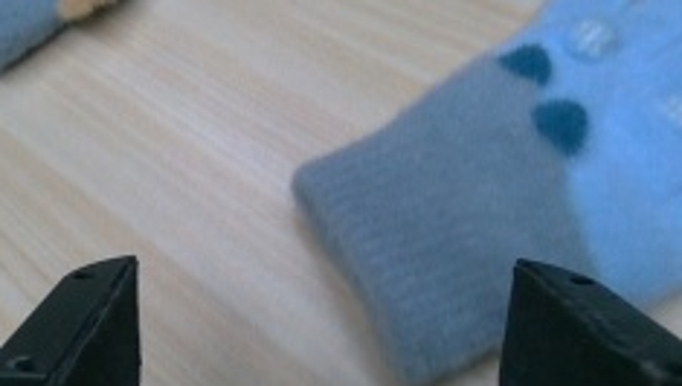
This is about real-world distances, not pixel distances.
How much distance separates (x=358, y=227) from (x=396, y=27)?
2.96 inches

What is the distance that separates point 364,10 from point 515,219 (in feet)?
0.278

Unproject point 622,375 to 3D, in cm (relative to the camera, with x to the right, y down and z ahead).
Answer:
(3.1, 2.0, 7.3)

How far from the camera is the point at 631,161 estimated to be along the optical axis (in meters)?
0.150

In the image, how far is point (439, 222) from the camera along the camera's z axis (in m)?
0.138

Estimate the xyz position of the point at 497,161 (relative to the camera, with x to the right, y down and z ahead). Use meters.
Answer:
(0.034, -0.007, 0.147)

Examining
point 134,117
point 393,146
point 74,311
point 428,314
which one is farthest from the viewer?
point 134,117

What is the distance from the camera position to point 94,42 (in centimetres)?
18.8

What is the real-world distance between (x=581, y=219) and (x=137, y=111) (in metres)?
0.116

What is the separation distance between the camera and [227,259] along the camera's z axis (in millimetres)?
149

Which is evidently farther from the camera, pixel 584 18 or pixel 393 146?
pixel 584 18

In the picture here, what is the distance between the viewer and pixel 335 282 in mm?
146

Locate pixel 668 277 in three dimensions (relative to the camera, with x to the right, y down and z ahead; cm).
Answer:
(6.8, 1.8, 14.0)

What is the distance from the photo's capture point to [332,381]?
134 mm

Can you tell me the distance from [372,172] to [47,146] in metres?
0.091

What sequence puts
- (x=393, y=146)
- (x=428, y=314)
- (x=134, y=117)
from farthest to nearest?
1. (x=134, y=117)
2. (x=393, y=146)
3. (x=428, y=314)

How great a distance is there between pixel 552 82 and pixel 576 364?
9.2cm

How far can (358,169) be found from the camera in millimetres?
146

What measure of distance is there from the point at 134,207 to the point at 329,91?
0.061 metres

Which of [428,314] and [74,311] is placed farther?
[428,314]

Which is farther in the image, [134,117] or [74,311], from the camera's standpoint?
[134,117]

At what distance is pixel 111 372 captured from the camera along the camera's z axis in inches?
3.07

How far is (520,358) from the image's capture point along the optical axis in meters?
0.095
